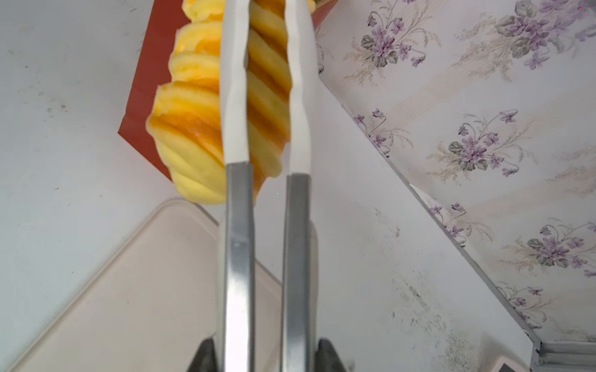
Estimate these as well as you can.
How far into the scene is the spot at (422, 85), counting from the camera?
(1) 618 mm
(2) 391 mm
1

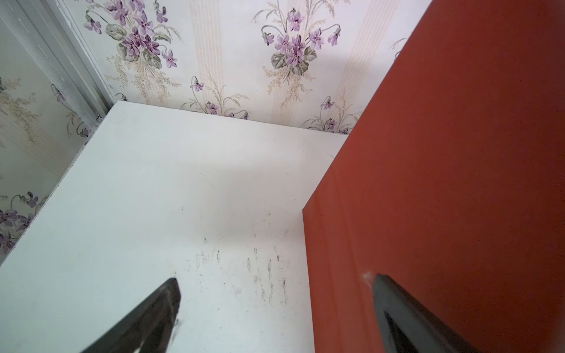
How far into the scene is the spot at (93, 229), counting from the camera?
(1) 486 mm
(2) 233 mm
2

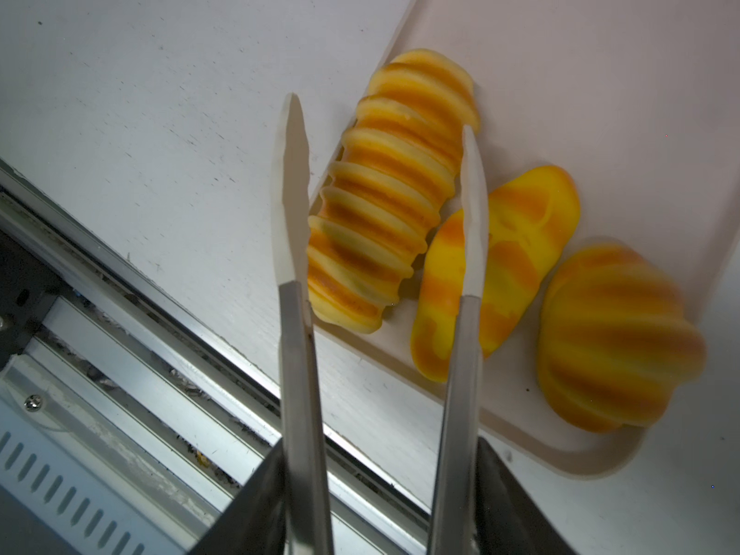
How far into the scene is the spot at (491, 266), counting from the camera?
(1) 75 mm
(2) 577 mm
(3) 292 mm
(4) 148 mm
4

